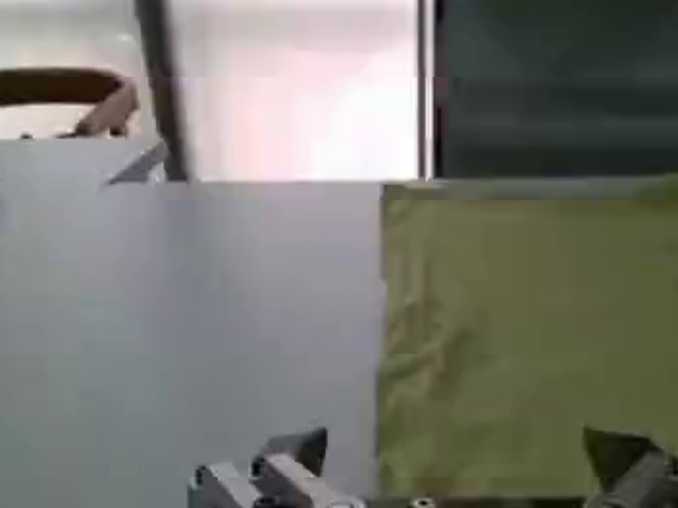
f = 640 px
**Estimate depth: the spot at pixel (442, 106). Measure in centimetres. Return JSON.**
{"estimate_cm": 104.6}

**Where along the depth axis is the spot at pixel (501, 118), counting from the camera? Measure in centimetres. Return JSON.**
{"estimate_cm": 117.7}

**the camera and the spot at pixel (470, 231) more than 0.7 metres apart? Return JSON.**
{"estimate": false}

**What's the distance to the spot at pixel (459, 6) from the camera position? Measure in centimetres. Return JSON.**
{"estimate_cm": 141.5}

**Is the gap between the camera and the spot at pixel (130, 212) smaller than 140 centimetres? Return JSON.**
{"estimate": true}

